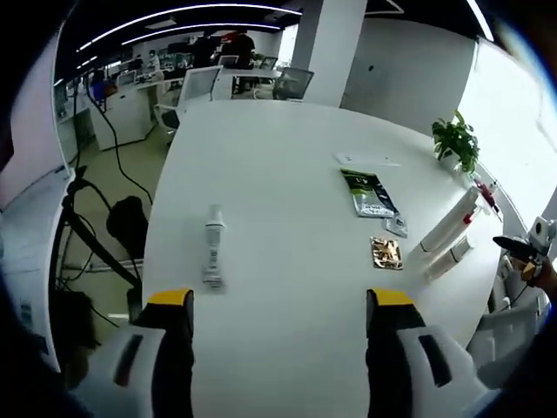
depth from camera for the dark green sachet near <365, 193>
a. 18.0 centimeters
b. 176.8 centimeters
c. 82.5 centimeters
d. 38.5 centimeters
d
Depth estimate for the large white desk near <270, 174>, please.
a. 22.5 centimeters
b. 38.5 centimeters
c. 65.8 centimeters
b
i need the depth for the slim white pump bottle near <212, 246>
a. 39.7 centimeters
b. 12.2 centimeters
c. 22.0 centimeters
c
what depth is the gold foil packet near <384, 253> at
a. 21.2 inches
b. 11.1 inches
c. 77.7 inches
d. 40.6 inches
b
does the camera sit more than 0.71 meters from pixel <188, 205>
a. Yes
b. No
b
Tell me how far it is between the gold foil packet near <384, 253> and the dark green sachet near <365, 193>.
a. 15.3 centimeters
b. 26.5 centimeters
a
